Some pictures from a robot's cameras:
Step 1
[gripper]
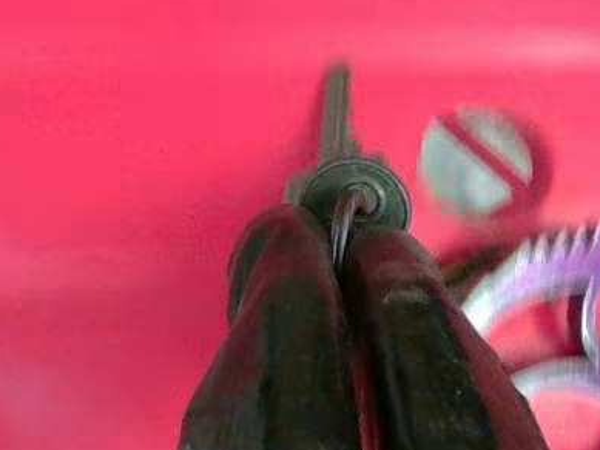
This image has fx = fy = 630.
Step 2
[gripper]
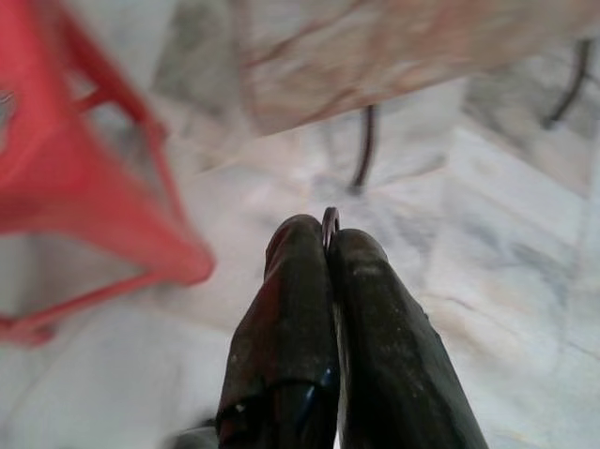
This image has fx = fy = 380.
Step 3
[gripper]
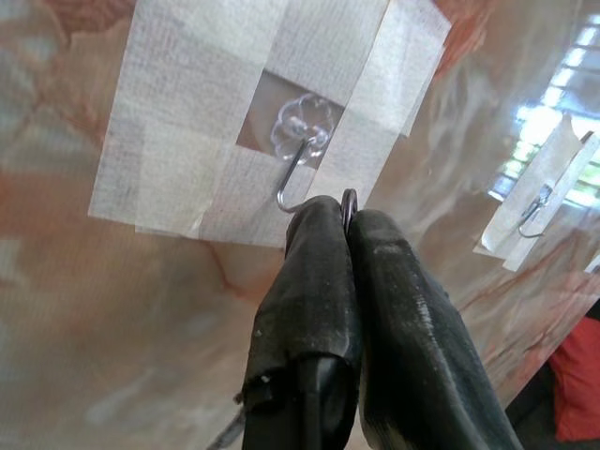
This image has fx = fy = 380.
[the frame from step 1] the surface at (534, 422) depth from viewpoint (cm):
5.9
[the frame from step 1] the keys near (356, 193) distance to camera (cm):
9.9
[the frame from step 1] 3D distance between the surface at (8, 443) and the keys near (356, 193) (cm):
9.1
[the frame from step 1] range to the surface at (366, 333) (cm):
6.8
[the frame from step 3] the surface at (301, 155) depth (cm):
12.8
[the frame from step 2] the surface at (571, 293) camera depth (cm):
78.1
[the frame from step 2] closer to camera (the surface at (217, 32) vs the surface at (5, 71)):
surface at (5, 71)
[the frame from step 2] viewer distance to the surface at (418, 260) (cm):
74.6
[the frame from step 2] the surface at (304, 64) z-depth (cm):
42.3
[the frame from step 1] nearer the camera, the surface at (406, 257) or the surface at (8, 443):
surface at (406, 257)
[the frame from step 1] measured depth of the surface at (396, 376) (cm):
6.1
